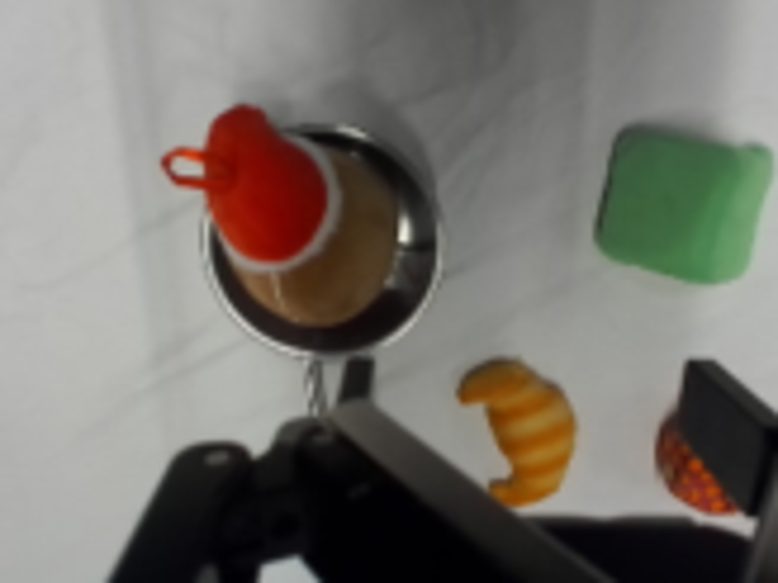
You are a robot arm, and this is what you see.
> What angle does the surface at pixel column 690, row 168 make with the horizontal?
Approx. 32°
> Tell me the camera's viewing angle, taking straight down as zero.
Approx. 15°
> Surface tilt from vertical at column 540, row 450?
Approx. 86°
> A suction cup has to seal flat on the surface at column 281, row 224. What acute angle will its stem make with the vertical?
Approx. 19°
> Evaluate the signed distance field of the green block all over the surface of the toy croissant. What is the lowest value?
Approx. 8.9 centimeters
